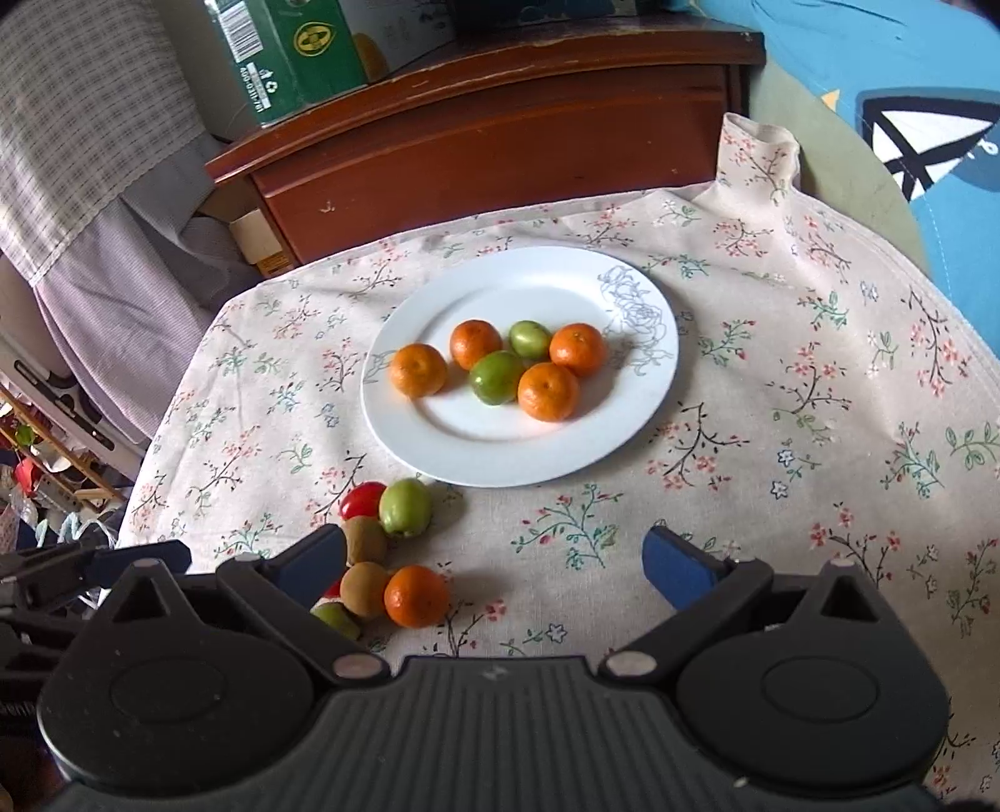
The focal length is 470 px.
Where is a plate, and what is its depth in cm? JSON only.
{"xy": [500, 450], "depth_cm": 25.1}
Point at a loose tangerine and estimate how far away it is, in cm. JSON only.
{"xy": [415, 596], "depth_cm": 19.6}
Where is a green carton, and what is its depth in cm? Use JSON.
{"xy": [293, 56], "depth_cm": 25.4}
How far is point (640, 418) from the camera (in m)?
0.23
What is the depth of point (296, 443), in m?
0.30
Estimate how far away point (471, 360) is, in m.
0.28
